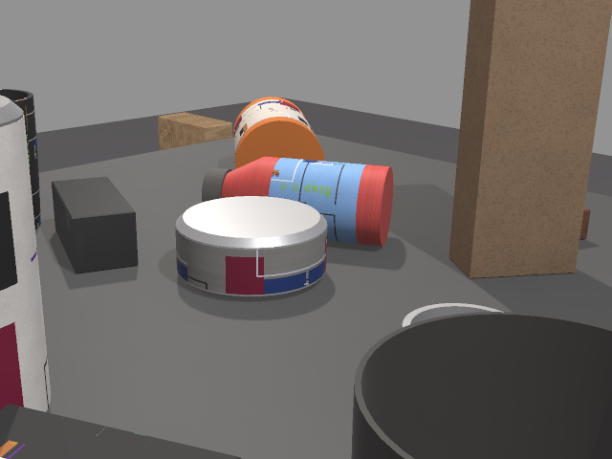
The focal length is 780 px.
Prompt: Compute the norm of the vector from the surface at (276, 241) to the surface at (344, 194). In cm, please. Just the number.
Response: 8.5

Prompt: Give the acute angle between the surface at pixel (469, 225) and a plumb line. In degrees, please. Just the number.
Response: 0

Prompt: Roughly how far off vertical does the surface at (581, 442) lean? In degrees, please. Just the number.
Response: 3

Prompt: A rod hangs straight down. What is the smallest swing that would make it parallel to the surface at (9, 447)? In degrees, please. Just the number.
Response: 90

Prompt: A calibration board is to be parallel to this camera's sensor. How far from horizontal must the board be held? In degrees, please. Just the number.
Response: 71

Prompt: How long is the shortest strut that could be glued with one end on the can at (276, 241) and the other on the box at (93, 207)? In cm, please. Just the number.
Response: 2.5

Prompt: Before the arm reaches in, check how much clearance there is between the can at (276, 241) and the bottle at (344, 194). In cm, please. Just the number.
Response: 0.5

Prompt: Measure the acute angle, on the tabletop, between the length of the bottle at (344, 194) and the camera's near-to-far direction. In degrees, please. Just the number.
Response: 76

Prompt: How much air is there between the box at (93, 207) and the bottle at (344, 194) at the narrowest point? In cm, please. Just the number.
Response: 5.3

